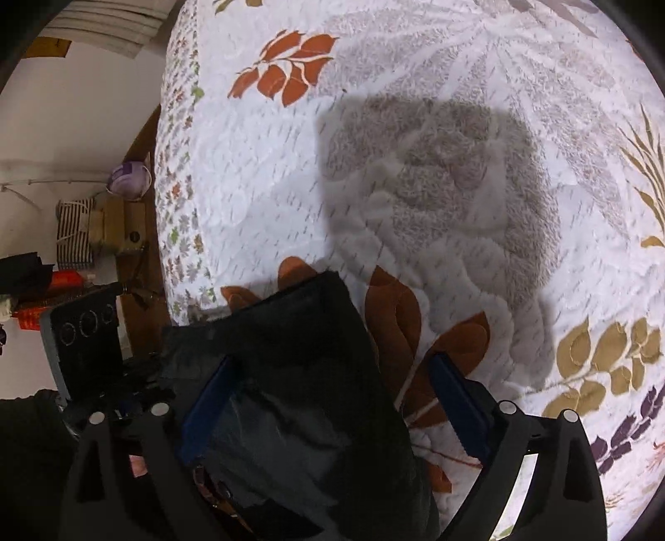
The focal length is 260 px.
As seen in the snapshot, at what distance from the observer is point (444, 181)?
0.291ft

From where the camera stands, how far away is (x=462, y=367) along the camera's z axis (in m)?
0.099

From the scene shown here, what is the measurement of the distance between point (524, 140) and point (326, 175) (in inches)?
3.55

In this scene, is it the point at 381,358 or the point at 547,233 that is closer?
the point at 547,233

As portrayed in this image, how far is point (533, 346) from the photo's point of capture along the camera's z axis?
0.083 meters

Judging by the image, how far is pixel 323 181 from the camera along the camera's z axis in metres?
0.108

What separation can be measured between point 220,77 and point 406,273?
0.187 metres

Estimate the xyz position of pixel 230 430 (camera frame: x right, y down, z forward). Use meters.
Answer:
(-0.067, 0.097, 0.138)

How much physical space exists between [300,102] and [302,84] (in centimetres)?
1.1

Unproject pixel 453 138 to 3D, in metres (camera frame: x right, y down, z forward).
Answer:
(0.049, -0.058, 0.083)

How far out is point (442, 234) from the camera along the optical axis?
93mm

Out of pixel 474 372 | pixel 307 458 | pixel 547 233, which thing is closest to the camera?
pixel 547 233

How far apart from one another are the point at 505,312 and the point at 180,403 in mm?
131

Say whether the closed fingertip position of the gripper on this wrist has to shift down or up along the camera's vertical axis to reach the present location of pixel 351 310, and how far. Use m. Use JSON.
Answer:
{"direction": "up", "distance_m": 0.024}

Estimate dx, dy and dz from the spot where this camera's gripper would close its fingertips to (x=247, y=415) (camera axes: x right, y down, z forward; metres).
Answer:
(-0.051, 0.042, 0.001)

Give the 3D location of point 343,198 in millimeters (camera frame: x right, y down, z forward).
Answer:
(5, -36, 106)

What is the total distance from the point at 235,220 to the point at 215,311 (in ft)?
0.207

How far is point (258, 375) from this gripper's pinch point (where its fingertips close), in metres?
0.043

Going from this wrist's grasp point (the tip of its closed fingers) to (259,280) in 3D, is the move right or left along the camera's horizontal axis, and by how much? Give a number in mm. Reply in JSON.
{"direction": "left", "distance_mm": 39}

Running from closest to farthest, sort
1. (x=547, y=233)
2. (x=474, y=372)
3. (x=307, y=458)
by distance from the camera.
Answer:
(x=547, y=233) < (x=474, y=372) < (x=307, y=458)

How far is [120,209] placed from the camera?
41.02 inches

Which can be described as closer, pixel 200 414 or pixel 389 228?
pixel 200 414

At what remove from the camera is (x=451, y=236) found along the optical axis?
0.092 metres

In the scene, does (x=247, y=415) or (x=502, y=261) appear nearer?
(x=502, y=261)

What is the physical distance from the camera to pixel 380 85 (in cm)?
8.8

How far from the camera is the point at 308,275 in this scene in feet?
0.390

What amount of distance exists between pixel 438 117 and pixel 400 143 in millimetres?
21
